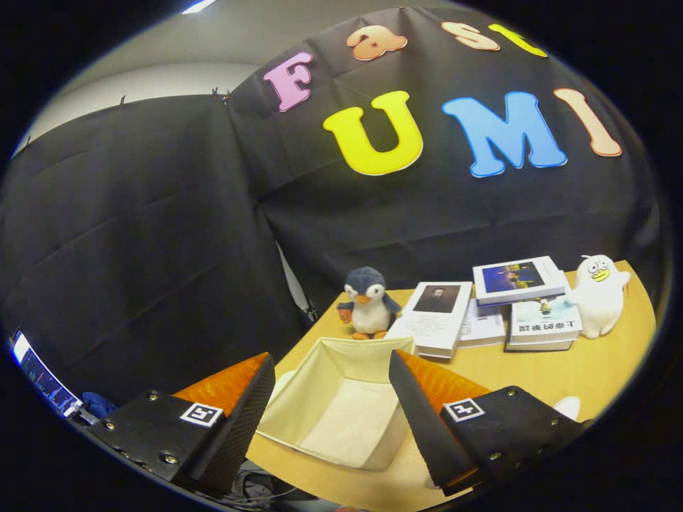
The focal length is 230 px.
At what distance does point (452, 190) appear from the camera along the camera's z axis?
69.1 cm

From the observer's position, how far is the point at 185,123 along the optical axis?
0.712 meters

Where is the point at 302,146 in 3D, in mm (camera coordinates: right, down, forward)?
(-155, -528, 866)

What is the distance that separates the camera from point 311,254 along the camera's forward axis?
1069mm

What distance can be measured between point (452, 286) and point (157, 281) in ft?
3.215

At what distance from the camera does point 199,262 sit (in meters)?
0.800

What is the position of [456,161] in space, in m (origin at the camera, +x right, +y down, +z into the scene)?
(0.375, -0.356, 0.636)

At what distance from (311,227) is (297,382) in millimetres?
788

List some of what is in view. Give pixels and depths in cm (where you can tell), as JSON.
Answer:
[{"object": "storage box", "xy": [338, 405], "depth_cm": 40.8}, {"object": "wooden table", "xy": [580, 369]}, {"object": "white plush", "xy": [600, 295]}, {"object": "penguin toy", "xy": [369, 305], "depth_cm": 58.8}]

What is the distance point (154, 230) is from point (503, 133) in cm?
123.9

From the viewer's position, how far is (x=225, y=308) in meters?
0.871

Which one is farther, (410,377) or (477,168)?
(477,168)

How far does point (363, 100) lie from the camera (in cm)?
66.6

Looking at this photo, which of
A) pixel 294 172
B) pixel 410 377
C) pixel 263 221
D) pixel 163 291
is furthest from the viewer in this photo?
pixel 263 221

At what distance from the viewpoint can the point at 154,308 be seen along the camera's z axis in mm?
614

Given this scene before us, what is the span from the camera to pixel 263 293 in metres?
1.034

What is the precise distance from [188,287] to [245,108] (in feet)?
3.324
